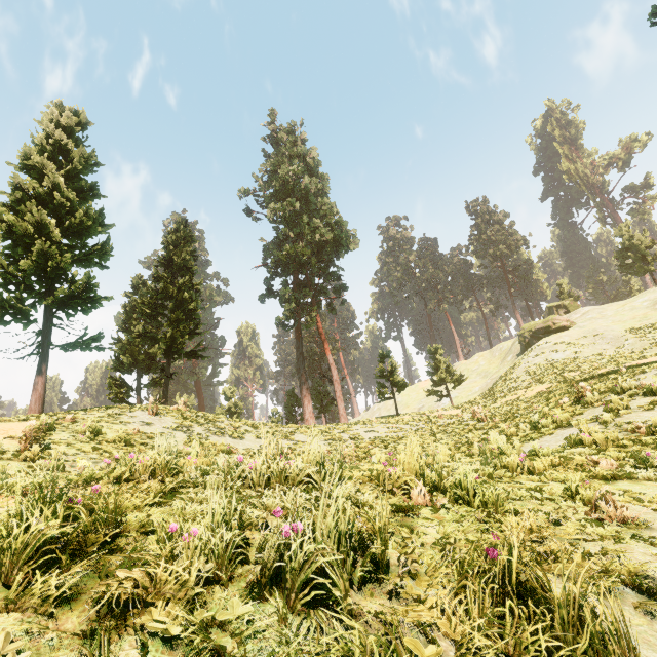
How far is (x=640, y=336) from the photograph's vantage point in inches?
1048

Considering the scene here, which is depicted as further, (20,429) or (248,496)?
(20,429)

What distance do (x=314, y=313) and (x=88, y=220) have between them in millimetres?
22143

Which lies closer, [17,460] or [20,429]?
[17,460]

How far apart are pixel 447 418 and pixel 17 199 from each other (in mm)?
25606

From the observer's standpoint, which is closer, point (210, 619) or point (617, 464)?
point (210, 619)

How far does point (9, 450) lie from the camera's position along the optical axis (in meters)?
8.26

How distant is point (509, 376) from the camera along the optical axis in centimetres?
3177

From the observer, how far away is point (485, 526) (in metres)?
2.41

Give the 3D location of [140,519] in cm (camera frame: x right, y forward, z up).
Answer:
(-121, 212, -123)

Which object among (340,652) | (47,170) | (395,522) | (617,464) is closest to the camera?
(340,652)

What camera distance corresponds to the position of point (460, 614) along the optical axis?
1.51 metres

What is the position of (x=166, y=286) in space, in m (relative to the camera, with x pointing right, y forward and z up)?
(-11.60, 23.56, 2.98)

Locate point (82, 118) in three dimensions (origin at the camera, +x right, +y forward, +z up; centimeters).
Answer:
(-1335, 1784, 1140)

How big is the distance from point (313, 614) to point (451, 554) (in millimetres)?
928

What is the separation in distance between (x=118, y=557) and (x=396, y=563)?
4.90 ft

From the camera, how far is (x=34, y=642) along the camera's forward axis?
117 centimetres

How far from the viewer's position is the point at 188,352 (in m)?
24.6

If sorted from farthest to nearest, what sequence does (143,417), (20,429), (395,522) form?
(143,417) > (20,429) > (395,522)

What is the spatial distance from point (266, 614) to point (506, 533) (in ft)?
5.89

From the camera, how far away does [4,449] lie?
8.27 metres

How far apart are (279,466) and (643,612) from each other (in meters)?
2.42

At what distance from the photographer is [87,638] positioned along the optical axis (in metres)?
1.20
